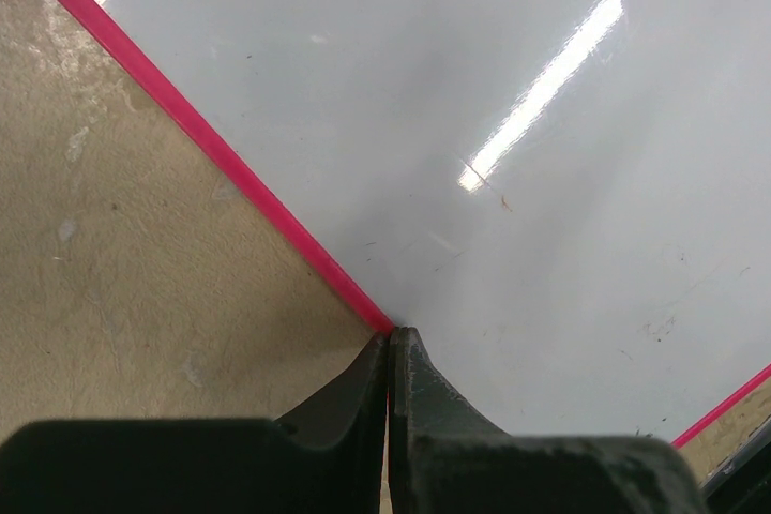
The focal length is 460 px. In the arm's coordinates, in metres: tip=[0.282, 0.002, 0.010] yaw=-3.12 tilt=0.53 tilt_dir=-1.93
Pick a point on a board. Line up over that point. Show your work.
Board: at (560, 193)
Spot straight below the gripper: (394, 331)
Offset right in the image ≈ 0.055 m
Offset up in the image ≈ 0.044 m
Image right, in the arm's axes = (cos(yaw), sin(yaw)) = (cos(-3.12), sin(-3.12)) = (-1.000, -0.022)
Image up, in the arm's axes = (-sin(yaw), cos(yaw)) = (0.022, -1.000)
Move = offset right · image right + offset up · image up = 0.055 · (-1.000, -0.022) + 0.044 · (0.022, -1.000) = (-0.054, -0.045) m
Target = tip + move = (0.282, 0.002) + (-0.054, -0.045) = (0.228, -0.043) m
Distance to move = √((-0.054)² + (-0.045)²) = 0.070 m
Lined up before the move (within 0.02 m)? 0.070 ≥ 0.02, so no
